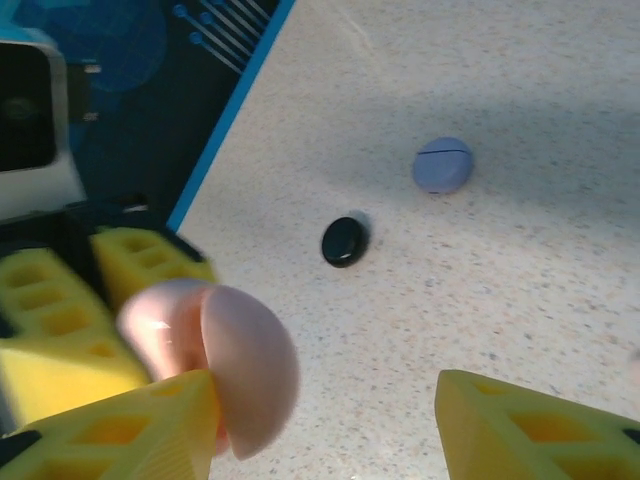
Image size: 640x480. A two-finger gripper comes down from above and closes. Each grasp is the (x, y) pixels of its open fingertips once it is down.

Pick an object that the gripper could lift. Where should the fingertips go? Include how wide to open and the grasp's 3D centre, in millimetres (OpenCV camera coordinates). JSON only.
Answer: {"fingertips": [[413, 198], [480, 139]], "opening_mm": 71, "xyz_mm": [105, -62, 330]}

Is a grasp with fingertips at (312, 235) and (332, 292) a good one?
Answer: No

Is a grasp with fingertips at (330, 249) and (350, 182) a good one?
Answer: No

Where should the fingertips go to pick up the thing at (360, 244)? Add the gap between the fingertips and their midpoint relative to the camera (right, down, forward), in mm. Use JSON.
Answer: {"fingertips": [[330, 276], [365, 213]], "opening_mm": 69, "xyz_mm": [26, 1, 375]}

